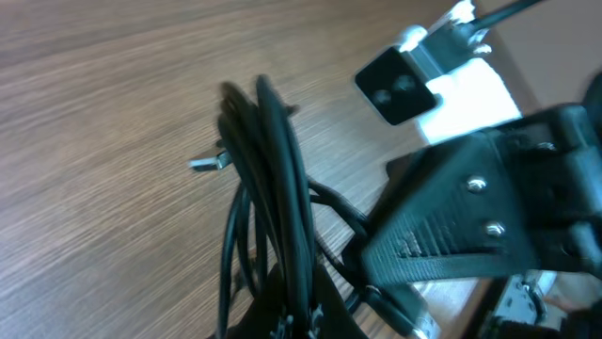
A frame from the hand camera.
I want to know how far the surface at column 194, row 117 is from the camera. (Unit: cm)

29.9cm

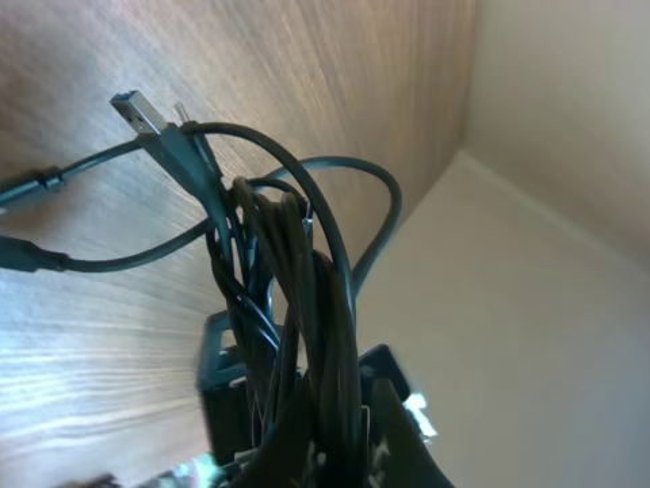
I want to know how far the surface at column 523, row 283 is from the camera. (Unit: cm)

83.3cm

